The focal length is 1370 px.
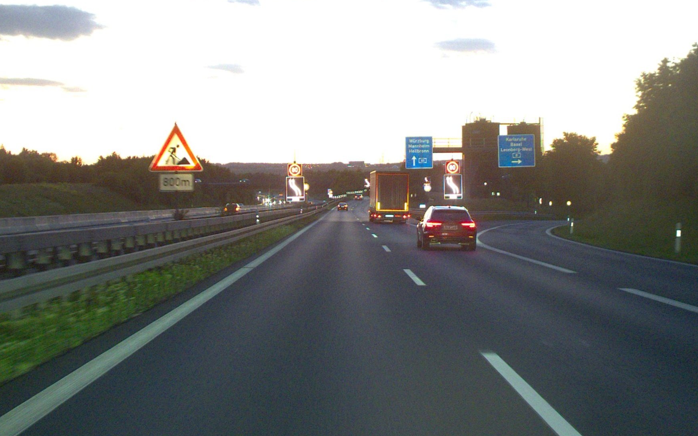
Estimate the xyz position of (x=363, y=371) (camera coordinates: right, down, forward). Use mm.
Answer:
(132, 1352, 12134)

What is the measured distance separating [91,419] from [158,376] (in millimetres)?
2318

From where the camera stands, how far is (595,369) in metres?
12.5

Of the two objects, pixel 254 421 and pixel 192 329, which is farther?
pixel 192 329

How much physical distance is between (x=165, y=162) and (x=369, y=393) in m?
19.6

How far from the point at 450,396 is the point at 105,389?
274cm

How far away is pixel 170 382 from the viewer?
11.5 meters

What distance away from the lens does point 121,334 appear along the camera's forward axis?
1552 cm

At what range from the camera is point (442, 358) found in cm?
1335

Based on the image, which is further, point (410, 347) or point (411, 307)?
point (411, 307)

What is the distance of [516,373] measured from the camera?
1216 centimetres

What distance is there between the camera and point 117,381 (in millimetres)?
11603

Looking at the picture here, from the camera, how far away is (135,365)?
12.6m

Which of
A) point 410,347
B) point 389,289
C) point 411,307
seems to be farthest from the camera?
point 389,289

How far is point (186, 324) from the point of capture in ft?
54.9

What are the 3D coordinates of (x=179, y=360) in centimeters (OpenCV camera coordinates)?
(-163, 136, 1318)

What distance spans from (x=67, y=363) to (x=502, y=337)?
516 cm

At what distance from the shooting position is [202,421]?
374 inches

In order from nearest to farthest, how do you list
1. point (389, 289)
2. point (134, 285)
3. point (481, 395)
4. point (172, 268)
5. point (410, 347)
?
point (481, 395), point (410, 347), point (134, 285), point (389, 289), point (172, 268)

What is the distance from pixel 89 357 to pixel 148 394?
253 centimetres

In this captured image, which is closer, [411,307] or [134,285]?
[411,307]

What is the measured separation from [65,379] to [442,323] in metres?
6.74

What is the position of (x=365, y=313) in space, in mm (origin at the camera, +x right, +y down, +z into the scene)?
(230, 1296, 18754)
